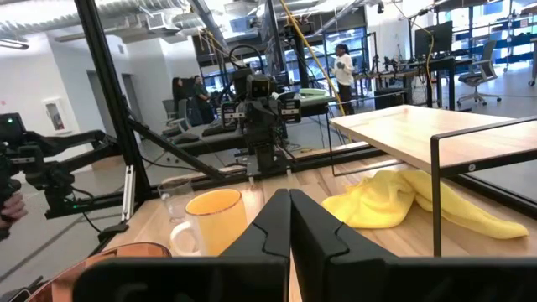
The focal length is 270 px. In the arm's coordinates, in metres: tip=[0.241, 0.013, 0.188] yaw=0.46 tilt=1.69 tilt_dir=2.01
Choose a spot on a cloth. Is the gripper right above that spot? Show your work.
Cloth: pixel (403, 201)
Where the gripper would land: below the picture
Error right in the picture ~ 0.193 m
Error up in the picture ~ 0.324 m
Picture right, in the arm's axes = (cos(yaw), sin(yaw)) = (cos(0.46), sin(0.46)) = (0.896, 0.444)
Picture up, in the arm's axes = (-sin(yaw), cos(yaw)) = (-0.444, 0.896)
Move = error right * picture right + error up * picture up = 0.193 * (0.896, 0.444) + 0.324 * (-0.444, 0.896) = (0.029, 0.376) m
Goal = tip + move = (0.241, 0.013) + (0.029, 0.376) = (0.270, 0.389) m
Distance to move = sqrt(0.029**2 + 0.376**2) = 0.377 m
Lined up (within 0.02 m)? 0.377 >= 0.02, so no
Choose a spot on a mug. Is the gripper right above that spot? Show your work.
Mug: pixel (213, 220)
Where the gripper would land: below the picture
Error right in the picture ~ -0.104 m
Error up in the picture ~ 0.240 m
Picture right, in the arm's axes = (cos(yaw), sin(yaw)) = (cos(0.46), sin(0.46)) = (0.896, 0.444)
Picture up, in the arm's axes = (-sin(yaw), cos(yaw)) = (-0.444, 0.896)
Move = error right * picture right + error up * picture up = -0.104 * (0.896, 0.444) + 0.240 * (-0.444, 0.896) = (-0.200, 0.169) m
Goal = tip + move = (0.241, 0.013) + (-0.200, 0.169) = (0.041, 0.182) m
Distance to move = sqrt((-0.200)**2 + 0.169**2) = 0.262 m
Lined up (within 0.02 m)? 0.262 >= 0.02, so no
